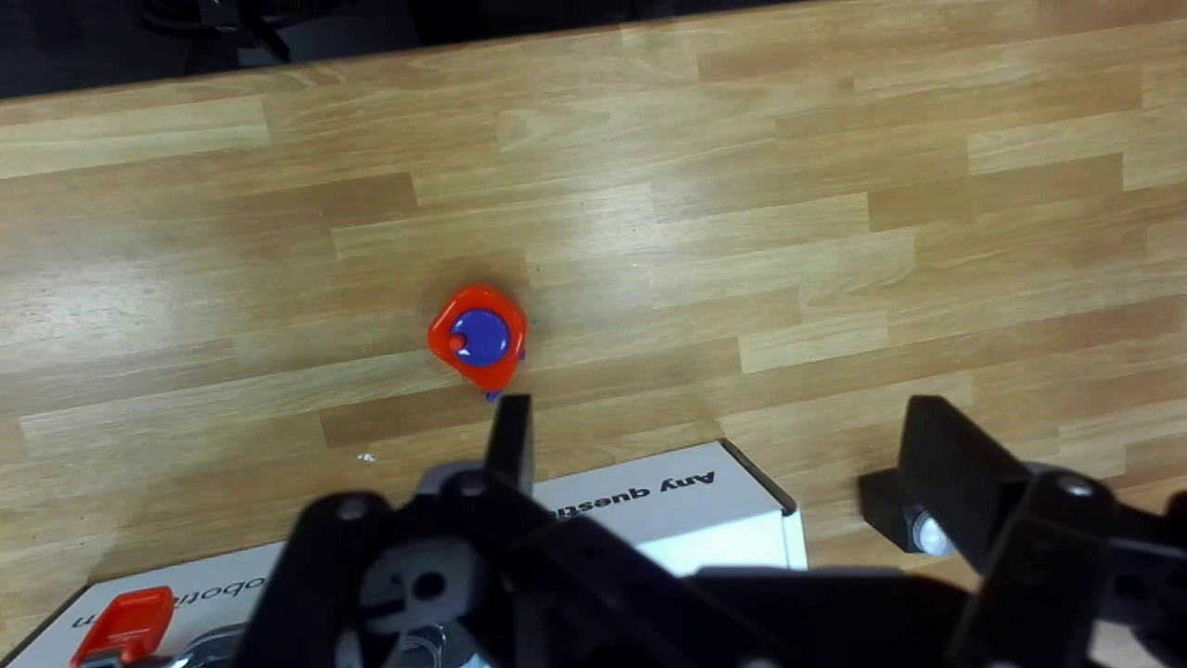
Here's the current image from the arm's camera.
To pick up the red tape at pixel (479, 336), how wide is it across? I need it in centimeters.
5.5 cm
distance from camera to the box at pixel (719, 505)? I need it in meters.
0.373 m
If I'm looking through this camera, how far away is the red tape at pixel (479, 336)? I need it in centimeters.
39.7 cm
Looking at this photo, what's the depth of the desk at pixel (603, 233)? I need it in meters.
0.429 m
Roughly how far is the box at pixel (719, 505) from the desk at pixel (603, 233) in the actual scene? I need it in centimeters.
17.9 cm
